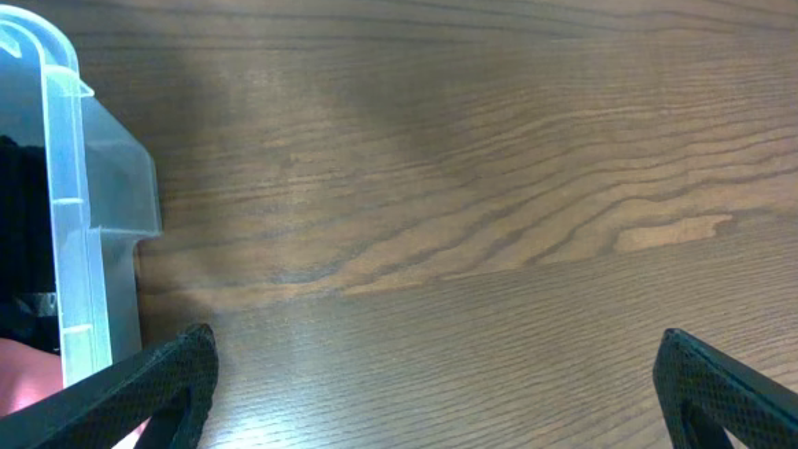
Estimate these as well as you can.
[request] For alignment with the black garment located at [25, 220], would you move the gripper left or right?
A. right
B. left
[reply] B
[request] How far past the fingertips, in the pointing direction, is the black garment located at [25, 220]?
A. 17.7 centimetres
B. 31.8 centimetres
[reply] A
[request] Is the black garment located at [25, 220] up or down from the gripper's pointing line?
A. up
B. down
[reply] B
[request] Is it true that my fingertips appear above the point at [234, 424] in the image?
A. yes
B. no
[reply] A
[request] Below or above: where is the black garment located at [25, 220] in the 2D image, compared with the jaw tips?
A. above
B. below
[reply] A
